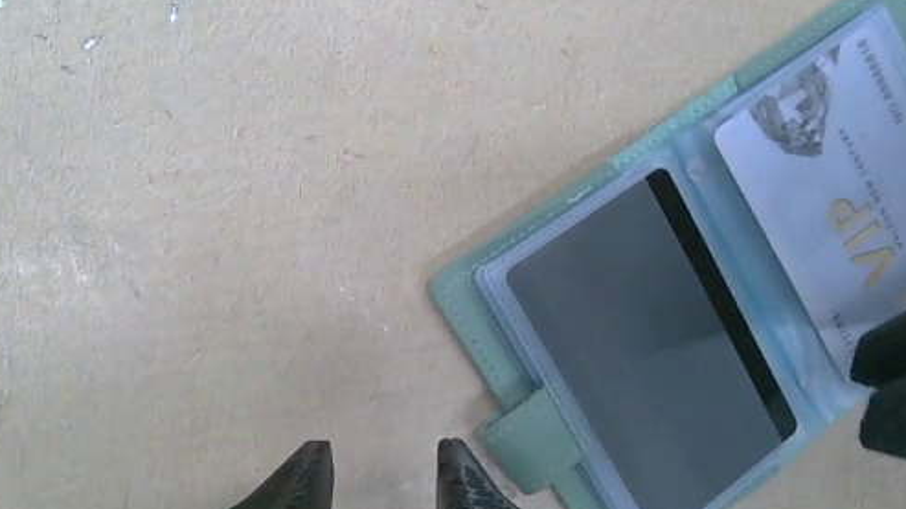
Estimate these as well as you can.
With respect to the fingertips, the card holder near (533, 436) shows up on the right side of the frame.
The sideways direction that takes the gripper away from the thin grey credit card is left.
Toward the card holder near (533, 436), the thin grey credit card must move in the image in this vertical direction: down.
